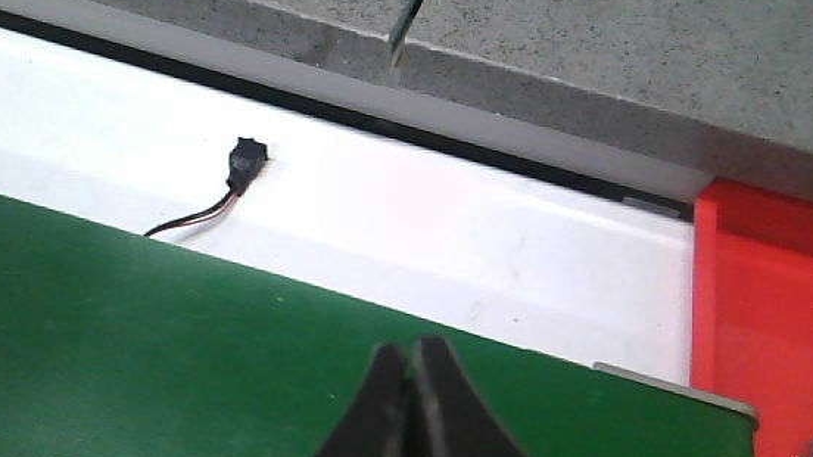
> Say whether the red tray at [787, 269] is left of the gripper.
No
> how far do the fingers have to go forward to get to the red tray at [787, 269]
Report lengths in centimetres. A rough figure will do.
34
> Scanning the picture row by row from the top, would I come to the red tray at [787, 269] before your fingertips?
Yes
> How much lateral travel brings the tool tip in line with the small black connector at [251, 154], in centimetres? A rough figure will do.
11 to the left
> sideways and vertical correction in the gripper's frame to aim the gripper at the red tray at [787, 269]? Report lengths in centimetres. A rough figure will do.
25 to the right / 14 down
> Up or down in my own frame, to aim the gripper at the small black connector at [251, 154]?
down
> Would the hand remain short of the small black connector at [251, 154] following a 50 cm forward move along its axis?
No
